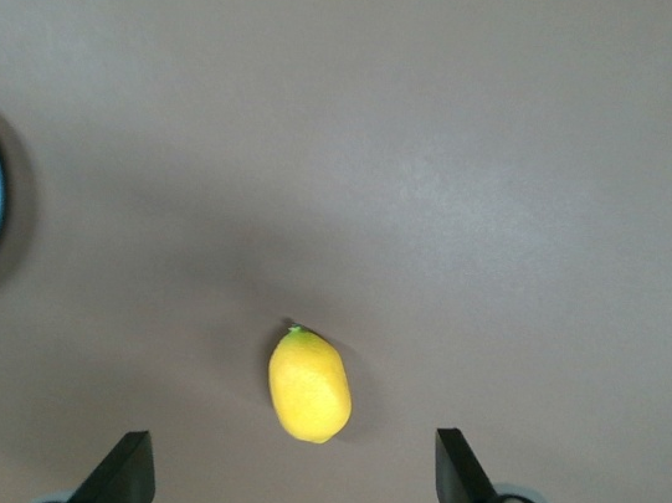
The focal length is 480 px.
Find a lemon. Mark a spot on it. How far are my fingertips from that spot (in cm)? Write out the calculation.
Where the fingertips would meet: pixel (295, 436), depth ≈ 16.4 cm
Lemon: pixel (308, 386), depth ≈ 35.6 cm
Ahead = object depth - fingertip depth = 35.6 - 16.4 = 19.2 cm
Right of the fingertips ≈ -0.3 cm
Down from the fingertips ≈ 3.3 cm
Total distance = sqrt(ahead^2 + right^2 + down^2) = sqrt(19.2^2 + (-0.3)^2 + 3.3^2) = 19.5 cm
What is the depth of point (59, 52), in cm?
39.2
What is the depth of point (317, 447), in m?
0.412
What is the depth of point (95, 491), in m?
0.115
